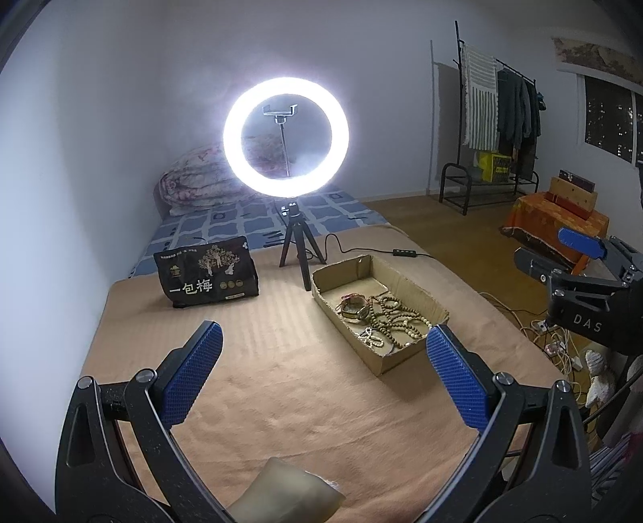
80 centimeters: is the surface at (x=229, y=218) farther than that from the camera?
yes

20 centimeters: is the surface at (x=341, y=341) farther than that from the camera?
yes

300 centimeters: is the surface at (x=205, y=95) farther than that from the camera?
no

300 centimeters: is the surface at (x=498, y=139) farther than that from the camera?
no

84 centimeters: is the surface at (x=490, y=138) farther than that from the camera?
yes

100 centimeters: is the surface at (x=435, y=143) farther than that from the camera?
yes

